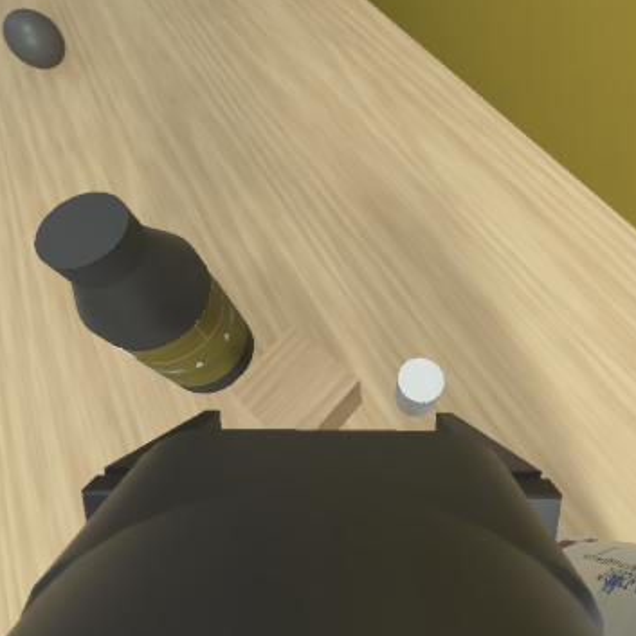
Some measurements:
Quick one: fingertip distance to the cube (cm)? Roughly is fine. Approximately 5 centimeters
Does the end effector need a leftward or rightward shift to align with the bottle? Left
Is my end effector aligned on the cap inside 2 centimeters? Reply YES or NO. NO
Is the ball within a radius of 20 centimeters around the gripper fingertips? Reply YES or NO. NO
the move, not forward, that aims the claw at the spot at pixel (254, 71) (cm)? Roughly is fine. 7 centimeters left, then 18 centimeters up
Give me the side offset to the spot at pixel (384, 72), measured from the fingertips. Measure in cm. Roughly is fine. 4 centimeters right
